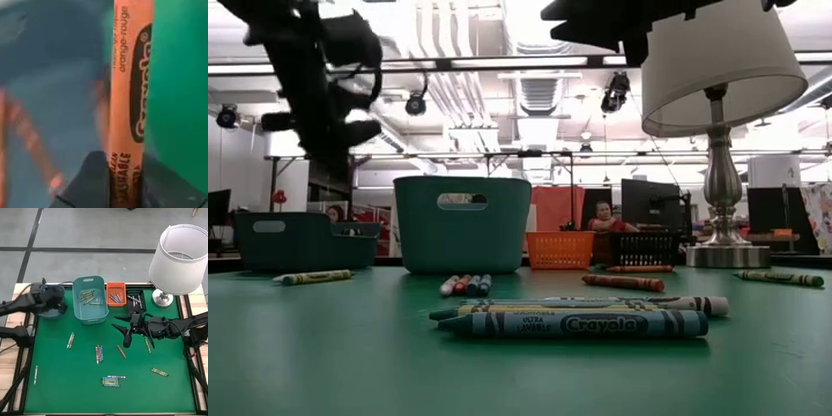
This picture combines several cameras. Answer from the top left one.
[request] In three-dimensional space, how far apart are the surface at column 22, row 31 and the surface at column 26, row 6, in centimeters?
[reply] Roughly 2.2 cm.
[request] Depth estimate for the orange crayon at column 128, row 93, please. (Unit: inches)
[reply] Somewhere near 3.1 in.
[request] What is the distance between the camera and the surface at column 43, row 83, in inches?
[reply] 10.6 in from the camera.
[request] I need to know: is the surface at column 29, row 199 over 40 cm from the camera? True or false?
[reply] false
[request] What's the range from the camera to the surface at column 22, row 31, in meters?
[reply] Close to 0.232 m.
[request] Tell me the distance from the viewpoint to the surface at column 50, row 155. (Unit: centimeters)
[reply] About 25.1 cm from the camera.
